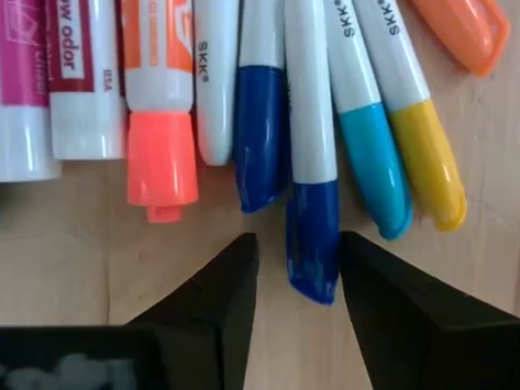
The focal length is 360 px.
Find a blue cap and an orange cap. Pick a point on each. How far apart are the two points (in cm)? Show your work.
Blue cap: pixel (311, 208), depth ≈ 9.6 cm
Orange cap: pixel (163, 182), depth ≈ 8.8 cm
Offset across the image ≈ 3.8 cm
Depth offset = 9.6 − 8.8 = 0.8 cm
Total distance = √(offset across the image² + depth offset²) = √(3.8² + 0.8²) = 3.9 cm
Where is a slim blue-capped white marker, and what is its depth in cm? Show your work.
Pixel: (373, 148)
Opposite edges: (339, 122), (382, 109)
Apparent size = √((382 − 339)² + (122 − 109)²) = 45 px
True size ≈ 1.2 cm
Depth = focal length × true size ÷ apparent size = 360 × 1.2 ÷ 45 = 9.6 cm
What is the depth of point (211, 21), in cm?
9.1
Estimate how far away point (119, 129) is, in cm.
8.8
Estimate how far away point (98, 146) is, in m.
0.09
